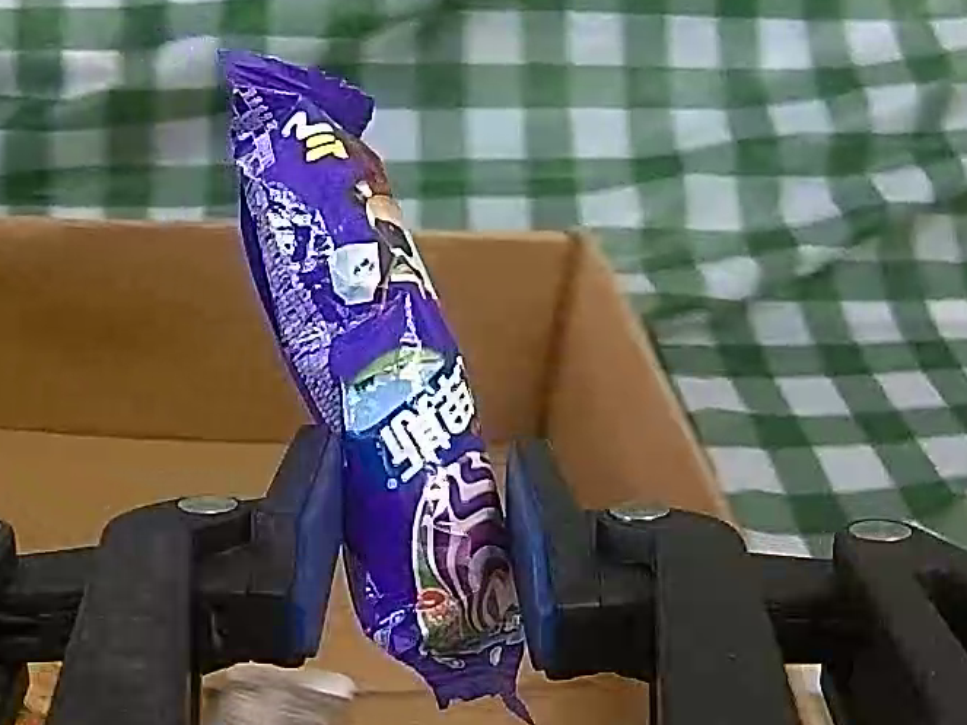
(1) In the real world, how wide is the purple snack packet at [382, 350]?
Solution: ~2.2 centimeters
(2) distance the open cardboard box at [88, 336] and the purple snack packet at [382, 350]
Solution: ~30.8 centimeters
